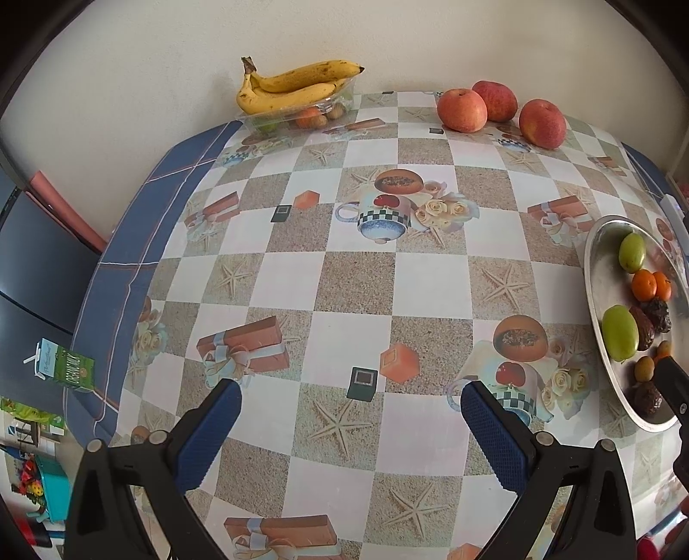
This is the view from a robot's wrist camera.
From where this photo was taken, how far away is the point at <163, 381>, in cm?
Along the camera's viewing axis, the point at <163, 381> is 22.1 centimetres out.

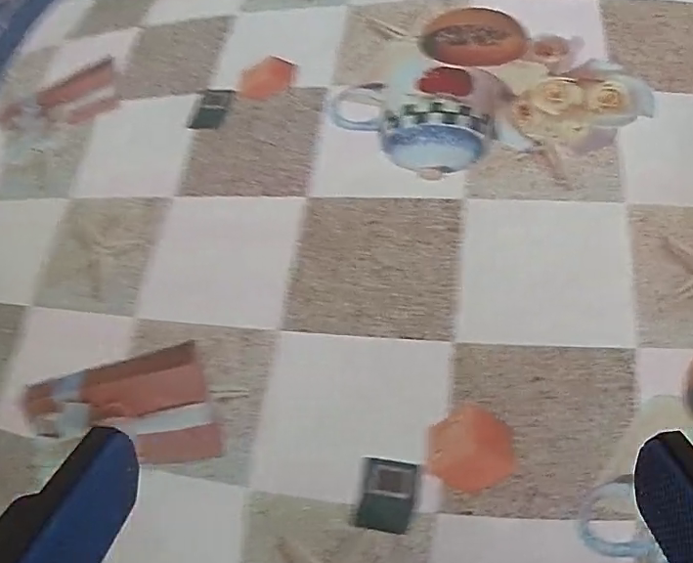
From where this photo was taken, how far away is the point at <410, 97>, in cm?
Along the camera's viewing axis, the point at <410, 97> is 25.9 centimetres out.

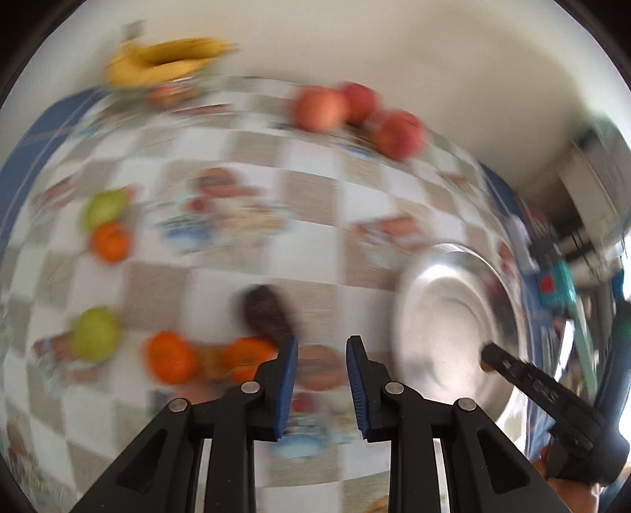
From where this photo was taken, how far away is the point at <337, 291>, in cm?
Along the camera's viewing axis, the point at <337, 291> is 21.6 centimetres out.

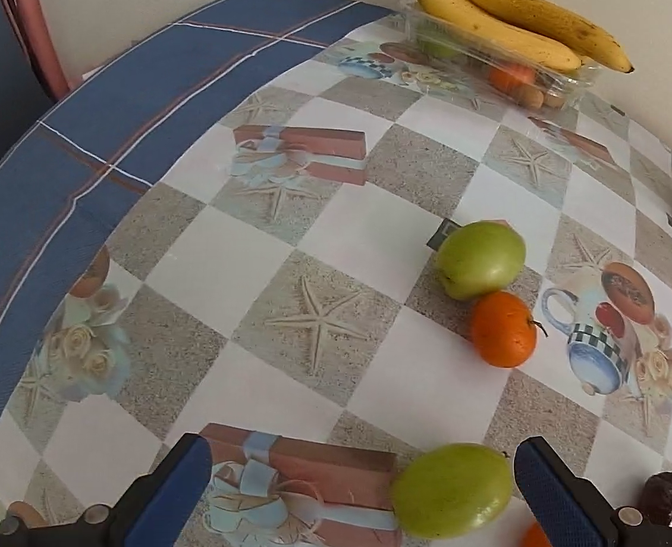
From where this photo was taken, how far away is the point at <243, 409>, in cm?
Along the camera's viewing axis, the point at <243, 409> is 15.5 centimetres out.

